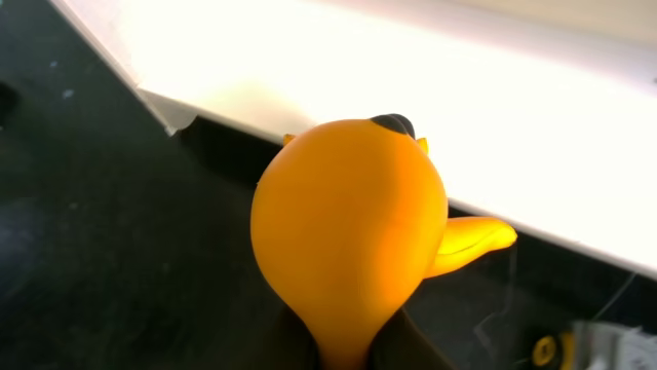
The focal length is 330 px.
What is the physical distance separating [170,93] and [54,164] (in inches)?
8.05

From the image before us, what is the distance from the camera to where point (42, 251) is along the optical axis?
339 mm

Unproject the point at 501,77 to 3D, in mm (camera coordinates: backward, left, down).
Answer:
(-279, -152, -91)

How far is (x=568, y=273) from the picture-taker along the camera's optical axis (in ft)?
0.997

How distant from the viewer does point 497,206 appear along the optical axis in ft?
0.766

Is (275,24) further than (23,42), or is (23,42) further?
(23,42)

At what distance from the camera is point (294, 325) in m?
0.070

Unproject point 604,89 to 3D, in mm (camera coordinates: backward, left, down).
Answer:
(-267, -229, -78)

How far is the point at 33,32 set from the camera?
0.489 m

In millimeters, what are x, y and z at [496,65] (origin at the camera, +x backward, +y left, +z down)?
(-284, -151, -104)

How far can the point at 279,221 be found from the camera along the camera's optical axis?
0.250 ft

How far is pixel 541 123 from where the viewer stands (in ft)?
0.844

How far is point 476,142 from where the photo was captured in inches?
10.05

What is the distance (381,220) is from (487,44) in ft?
0.964

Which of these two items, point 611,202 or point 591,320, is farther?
point 591,320

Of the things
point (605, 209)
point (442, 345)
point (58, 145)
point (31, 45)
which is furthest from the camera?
point (31, 45)

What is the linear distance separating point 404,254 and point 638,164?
0.270 meters

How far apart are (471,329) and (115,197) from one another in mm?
381

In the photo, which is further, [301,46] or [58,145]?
[58,145]

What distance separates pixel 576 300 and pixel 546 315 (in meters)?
0.032

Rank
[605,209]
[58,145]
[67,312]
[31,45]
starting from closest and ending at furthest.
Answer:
[605,209] < [67,312] < [58,145] < [31,45]

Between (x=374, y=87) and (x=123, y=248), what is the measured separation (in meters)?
0.292

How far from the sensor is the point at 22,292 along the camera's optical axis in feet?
1.057
